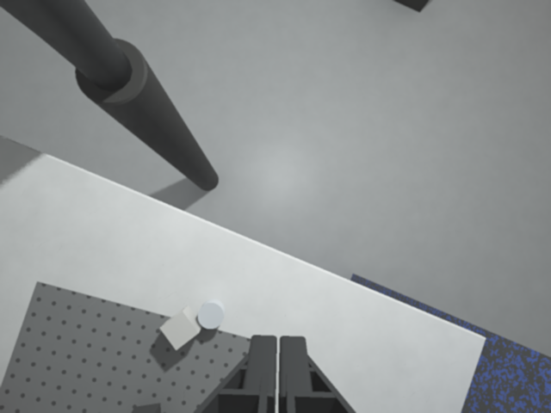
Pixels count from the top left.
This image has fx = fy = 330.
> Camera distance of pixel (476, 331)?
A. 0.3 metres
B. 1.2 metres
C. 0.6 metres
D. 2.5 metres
C
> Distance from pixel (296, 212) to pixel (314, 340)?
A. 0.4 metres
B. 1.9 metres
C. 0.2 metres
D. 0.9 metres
D
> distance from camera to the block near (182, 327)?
0.4 metres
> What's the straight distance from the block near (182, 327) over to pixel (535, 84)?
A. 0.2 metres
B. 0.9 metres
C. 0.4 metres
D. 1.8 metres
D
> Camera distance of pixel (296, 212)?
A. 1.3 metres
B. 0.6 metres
A
